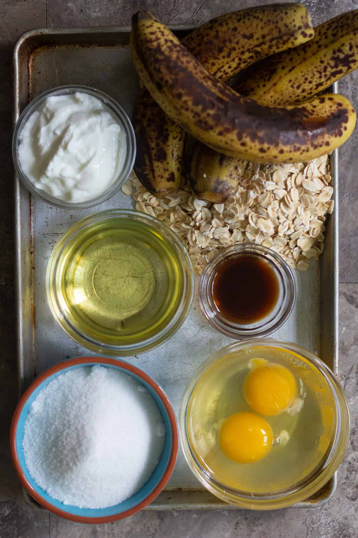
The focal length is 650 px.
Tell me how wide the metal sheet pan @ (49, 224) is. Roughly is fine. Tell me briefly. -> Just about 27cm.
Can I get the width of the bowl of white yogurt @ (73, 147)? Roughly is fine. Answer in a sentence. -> That'd be about 9cm.
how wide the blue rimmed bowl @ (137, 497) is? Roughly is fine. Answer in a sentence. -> It measures about 12cm.
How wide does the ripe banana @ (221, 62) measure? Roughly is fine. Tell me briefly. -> About 4cm across.
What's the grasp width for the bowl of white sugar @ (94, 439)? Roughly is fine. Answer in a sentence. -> I'd say 12cm.
